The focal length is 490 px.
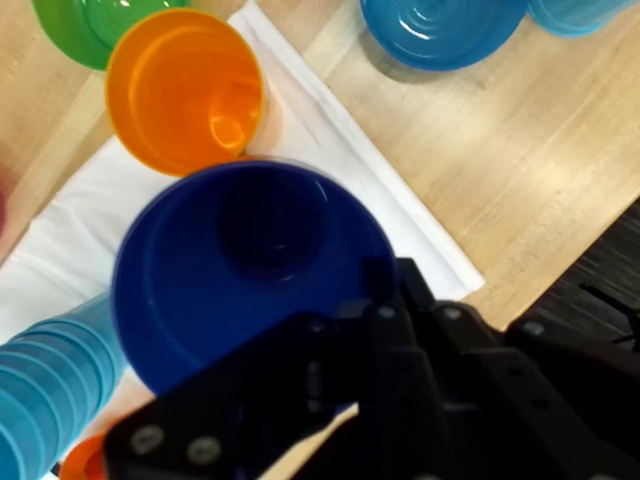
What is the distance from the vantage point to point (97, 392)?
308 mm

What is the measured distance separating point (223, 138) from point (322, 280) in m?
0.237

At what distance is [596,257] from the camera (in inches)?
56.53

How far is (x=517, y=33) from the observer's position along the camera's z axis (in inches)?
15.49

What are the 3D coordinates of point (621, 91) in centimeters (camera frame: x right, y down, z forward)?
(24.0, -11.9, 39.7)

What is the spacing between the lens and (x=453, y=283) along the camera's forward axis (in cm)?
43.5

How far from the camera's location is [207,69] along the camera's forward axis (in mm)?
362

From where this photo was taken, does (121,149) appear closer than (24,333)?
No

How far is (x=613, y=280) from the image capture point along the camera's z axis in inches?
57.07

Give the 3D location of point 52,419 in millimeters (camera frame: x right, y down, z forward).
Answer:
(-145, 97, 261)

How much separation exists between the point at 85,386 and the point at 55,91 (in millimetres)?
263

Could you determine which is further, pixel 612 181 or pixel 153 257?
pixel 612 181

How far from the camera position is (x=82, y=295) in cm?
44.4

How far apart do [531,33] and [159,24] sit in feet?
0.937

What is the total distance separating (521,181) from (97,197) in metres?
0.365

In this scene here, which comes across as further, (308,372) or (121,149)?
(121,149)

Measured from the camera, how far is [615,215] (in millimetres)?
417

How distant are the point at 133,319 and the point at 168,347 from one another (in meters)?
0.020

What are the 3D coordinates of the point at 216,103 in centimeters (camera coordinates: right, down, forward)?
(-8.7, -11.5, 40.7)

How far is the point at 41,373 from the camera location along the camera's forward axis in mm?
271

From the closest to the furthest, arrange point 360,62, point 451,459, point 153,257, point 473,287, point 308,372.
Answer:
point 451,459 → point 308,372 → point 153,257 → point 360,62 → point 473,287

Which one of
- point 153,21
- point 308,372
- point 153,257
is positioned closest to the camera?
point 308,372

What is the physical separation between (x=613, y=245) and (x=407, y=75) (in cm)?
129.0
